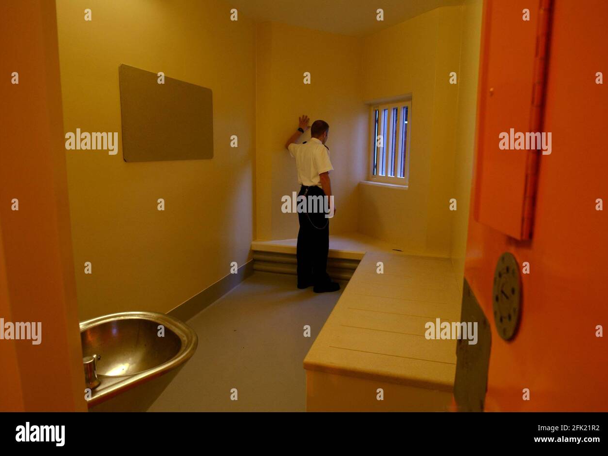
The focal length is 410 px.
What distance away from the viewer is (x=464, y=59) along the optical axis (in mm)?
3151

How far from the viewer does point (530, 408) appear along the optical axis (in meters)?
0.57

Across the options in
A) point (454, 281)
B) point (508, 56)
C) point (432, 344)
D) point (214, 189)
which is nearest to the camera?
point (508, 56)

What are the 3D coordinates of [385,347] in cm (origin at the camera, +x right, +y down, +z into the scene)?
(37, 53, 182)

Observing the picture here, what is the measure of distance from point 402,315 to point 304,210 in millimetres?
1787

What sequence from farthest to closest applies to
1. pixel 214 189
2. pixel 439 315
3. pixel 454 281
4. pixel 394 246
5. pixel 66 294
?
1. pixel 394 246
2. pixel 214 189
3. pixel 454 281
4. pixel 439 315
5. pixel 66 294

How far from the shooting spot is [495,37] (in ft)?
2.47

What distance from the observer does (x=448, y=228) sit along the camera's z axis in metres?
3.68

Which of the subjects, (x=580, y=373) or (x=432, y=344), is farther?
(x=432, y=344)

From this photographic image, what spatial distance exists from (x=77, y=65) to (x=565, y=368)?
2.39m

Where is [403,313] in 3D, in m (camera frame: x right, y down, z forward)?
(0.55, 0.47, 2.25)

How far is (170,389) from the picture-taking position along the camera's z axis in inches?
92.4

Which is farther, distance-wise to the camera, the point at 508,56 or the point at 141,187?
the point at 141,187

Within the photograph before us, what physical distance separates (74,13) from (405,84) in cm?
285

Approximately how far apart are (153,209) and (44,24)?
205 cm

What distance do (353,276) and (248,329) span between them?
0.91 m

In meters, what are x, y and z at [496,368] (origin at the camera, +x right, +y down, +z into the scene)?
(0.34, 0.25, 0.72)

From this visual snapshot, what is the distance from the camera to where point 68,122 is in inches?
81.5

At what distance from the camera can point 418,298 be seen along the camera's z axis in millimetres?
2519

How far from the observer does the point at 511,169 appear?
64 cm

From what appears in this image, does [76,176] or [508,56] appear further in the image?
[76,176]

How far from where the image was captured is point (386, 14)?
3.74m

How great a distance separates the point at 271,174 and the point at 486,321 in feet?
11.9
